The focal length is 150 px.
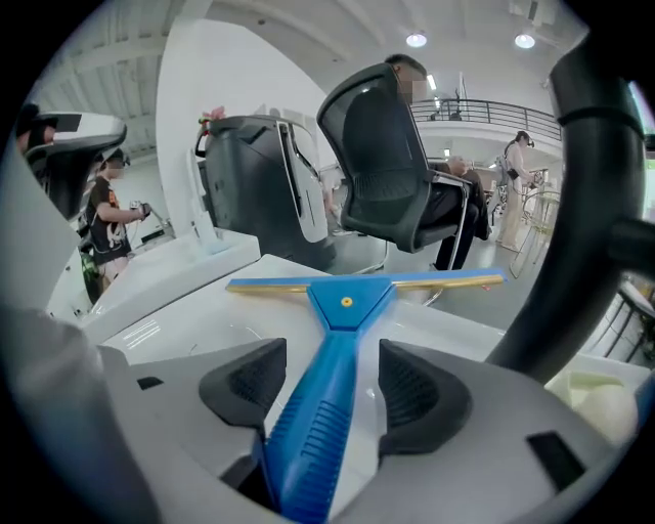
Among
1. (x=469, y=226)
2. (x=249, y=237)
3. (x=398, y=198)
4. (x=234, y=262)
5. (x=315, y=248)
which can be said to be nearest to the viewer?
(x=234, y=262)

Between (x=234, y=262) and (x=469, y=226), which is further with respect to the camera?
(x=469, y=226)

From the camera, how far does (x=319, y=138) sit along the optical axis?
230.8 centimetres

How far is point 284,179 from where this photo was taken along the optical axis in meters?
0.80

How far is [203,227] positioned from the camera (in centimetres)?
44.3

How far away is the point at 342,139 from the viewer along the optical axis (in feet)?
1.84

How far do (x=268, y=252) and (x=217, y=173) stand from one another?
53.2 centimetres

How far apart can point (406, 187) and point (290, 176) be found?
2.139 ft

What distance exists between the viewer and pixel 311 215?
102.2cm

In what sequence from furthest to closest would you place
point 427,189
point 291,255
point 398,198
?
point 291,255
point 398,198
point 427,189

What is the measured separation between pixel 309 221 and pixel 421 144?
2.562 ft

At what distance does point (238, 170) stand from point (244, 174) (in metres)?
0.03

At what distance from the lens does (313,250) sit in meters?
1.11

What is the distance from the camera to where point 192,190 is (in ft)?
1.29

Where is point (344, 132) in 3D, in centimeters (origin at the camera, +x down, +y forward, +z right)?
(-53.1, 51.7, 6.0)

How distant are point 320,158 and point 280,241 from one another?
7.735 feet

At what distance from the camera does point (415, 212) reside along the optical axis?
1.542ft

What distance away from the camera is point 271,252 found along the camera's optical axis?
34.42 inches

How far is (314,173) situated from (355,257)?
84.5cm

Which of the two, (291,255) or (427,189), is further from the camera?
(291,255)

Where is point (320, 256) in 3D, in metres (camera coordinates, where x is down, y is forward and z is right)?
(-0.055, 1.189, -0.066)

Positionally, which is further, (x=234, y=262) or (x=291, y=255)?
(x=291, y=255)

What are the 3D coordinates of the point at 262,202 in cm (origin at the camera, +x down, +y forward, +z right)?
(-32.9, 76.2, -35.8)
